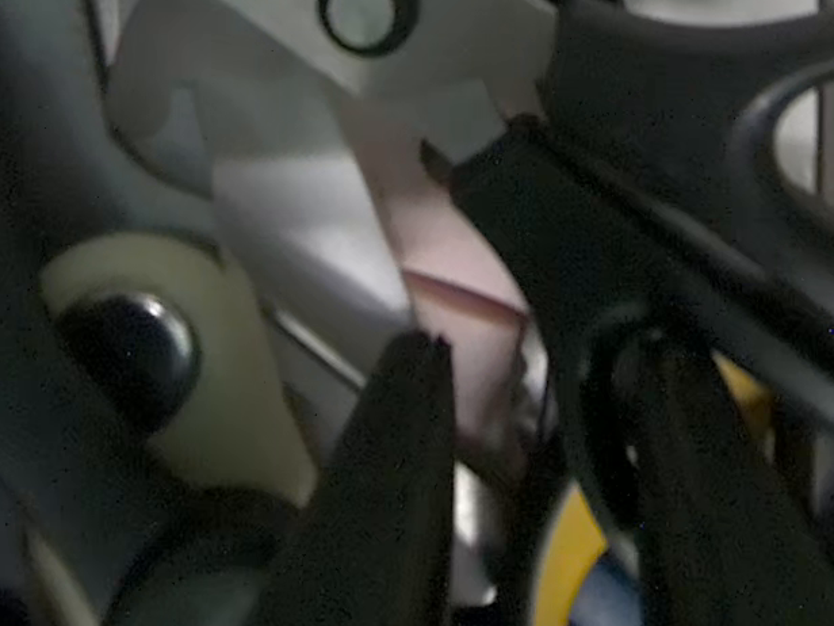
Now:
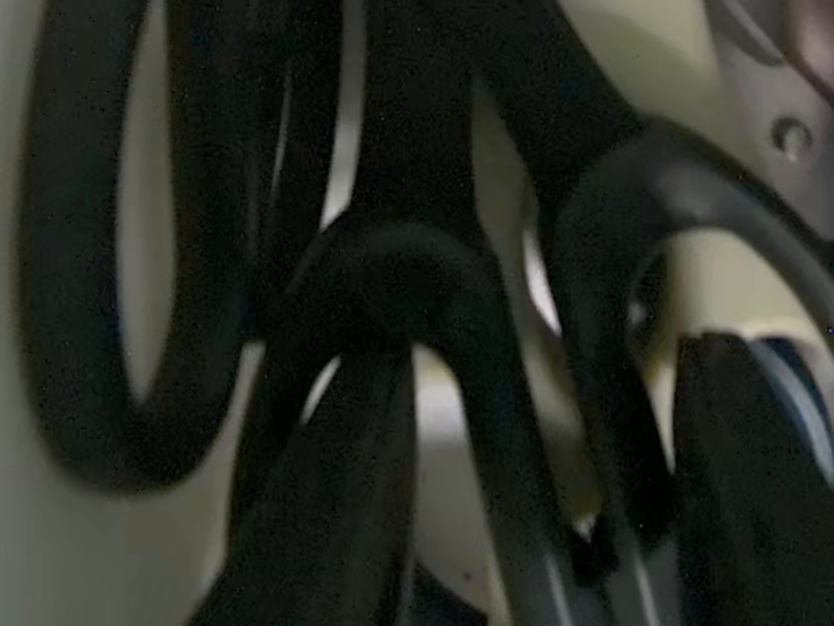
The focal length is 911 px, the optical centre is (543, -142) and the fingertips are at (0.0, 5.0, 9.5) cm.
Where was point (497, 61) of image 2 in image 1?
[38, 488]
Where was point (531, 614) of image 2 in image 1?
out of view
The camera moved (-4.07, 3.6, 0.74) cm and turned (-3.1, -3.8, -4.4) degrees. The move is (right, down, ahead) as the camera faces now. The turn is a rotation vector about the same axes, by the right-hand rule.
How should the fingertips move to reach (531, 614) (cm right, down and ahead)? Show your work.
Same point in image 1: out of view, so can't triangulate
Depth by eye ~ 9.2 cm
Right of the camera ~ -0.1 cm
Down from the camera ~ 7.1 cm
Offset = (right, down, depth) - fingertips = (-0.1, 7.1, 9.2) - (0.0, 5.0, 9.5) = (-0.1, 2.1, -0.3) cm
Between the fingers? maybe
